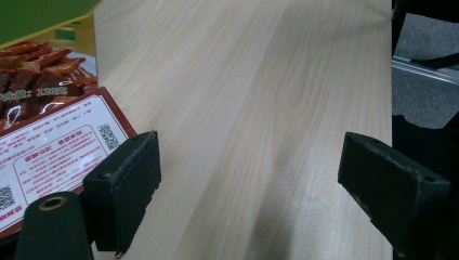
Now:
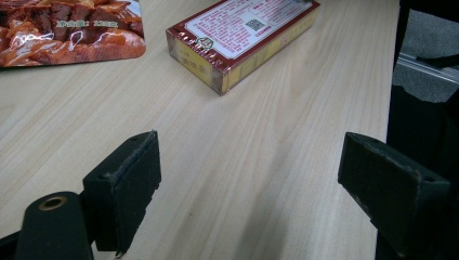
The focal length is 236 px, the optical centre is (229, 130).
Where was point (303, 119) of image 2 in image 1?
[288, 200]
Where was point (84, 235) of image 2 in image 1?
on the gripper
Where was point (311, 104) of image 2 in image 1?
[296, 177]
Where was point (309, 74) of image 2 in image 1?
[292, 135]
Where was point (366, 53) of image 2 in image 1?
[358, 100]
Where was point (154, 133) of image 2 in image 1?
on the gripper
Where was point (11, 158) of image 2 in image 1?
out of view
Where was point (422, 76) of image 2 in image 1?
[419, 78]
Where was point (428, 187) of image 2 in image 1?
on the gripper
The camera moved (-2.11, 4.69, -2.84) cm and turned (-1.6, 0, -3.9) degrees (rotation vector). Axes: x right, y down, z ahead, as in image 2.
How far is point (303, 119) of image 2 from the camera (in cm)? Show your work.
Match in image 1: (288, 200)
Lens distortion: small
Without the rotation = (288, 200) rotated by (1.6, 0, 3.9) degrees = (283, 197)
Parallax in y = 197 - 119 = 78 px
Pixels from centre = 197 - 130 = 67 px
Depth = (focal length * move down - pixels from centre * move ahead) / parallax = (236 * 4.69 - 67 * (-2.84)) / 78 = (1106.84 - (-190.28)) / 78 = 1297.12 / 78 = 16.6 cm
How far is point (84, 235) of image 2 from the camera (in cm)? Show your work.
Match in image 1: it moves with the camera, so can't triangulate
Estimated depth ≈ 5.0 cm
